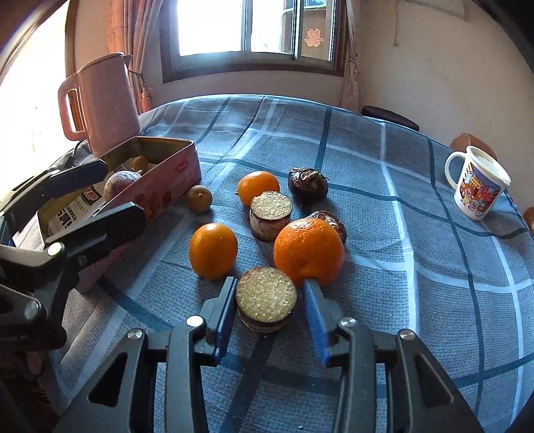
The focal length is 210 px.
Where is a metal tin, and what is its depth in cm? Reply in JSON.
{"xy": [160, 187], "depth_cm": 18.2}
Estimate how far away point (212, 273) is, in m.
0.133
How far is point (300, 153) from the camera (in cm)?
28.6
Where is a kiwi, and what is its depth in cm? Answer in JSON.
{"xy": [200, 198], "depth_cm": 18.3}
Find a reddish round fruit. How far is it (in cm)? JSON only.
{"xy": [120, 183], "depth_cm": 15.6}
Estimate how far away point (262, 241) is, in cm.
17.3
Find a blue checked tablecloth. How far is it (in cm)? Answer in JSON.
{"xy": [417, 300], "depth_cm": 12.3}
